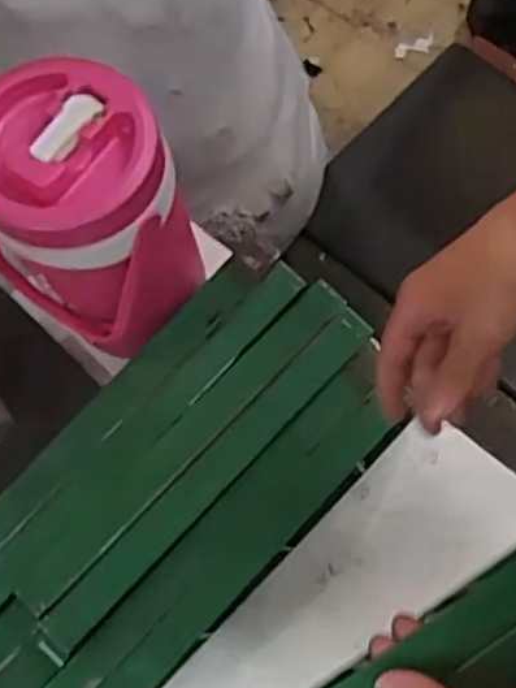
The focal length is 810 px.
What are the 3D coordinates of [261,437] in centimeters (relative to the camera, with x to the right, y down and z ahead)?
(0.4, 7.4, 63.4)

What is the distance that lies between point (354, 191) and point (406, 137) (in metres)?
0.144

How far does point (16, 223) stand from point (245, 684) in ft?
1.327

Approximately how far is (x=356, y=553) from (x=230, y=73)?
598 mm

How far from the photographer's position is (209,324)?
672mm

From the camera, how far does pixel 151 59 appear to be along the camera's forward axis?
911mm

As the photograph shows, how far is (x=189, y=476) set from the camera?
63.3 cm

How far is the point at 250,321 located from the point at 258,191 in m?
0.541

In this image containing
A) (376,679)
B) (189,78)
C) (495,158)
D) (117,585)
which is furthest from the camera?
(495,158)

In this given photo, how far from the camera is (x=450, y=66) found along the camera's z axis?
5.063 ft

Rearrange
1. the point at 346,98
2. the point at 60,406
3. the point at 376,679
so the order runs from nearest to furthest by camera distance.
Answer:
the point at 376,679 → the point at 60,406 → the point at 346,98

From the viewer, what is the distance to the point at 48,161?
0.562 metres

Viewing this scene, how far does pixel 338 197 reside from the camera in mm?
1497

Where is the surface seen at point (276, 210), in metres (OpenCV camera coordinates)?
(0.030, -0.192, 1.203)

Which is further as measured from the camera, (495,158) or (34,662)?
(495,158)

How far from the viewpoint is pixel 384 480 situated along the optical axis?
0.699 metres

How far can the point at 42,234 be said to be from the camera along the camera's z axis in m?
0.552

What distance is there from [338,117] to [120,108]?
49.99 inches

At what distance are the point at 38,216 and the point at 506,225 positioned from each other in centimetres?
30.0

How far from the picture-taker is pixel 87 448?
666mm

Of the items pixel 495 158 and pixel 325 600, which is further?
pixel 495 158

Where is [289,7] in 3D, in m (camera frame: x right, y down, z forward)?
(0.075, -0.730, 1.838)
